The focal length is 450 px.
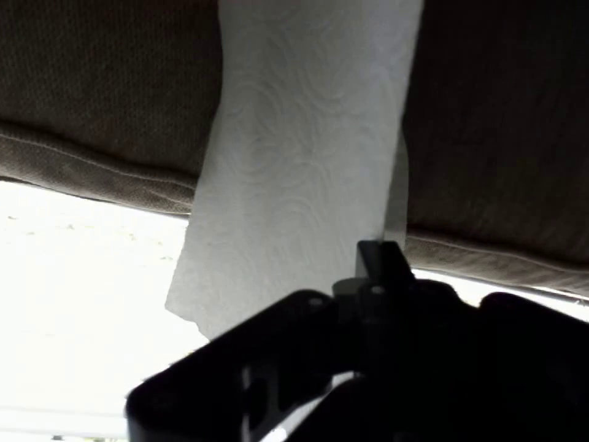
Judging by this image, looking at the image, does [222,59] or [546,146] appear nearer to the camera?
[222,59]

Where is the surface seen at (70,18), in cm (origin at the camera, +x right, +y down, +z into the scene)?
(-12.9, -11.6, 25.9)

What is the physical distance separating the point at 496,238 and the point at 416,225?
7.0cm

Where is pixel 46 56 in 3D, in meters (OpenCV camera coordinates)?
(-0.148, -0.098, 0.269)

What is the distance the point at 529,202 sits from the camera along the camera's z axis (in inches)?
13.98

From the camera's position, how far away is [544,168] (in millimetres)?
345

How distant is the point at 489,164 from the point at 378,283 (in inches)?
9.80

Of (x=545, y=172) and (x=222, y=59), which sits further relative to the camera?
(x=545, y=172)

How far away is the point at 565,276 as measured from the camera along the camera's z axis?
0.402 m

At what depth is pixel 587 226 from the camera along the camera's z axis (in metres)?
0.369

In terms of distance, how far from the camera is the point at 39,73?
0.899 ft

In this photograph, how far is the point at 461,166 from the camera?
33.8 centimetres

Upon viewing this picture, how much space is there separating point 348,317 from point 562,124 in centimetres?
29.7

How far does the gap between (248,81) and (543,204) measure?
0.255 meters

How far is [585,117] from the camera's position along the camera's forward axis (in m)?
0.335

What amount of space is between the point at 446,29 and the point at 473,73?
3.7 centimetres

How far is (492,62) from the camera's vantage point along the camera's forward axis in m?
0.318

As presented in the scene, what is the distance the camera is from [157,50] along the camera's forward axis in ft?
0.897

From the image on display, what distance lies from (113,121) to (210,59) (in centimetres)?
7.6

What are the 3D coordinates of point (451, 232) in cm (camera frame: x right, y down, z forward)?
(12.7, 0.9, 36.5)
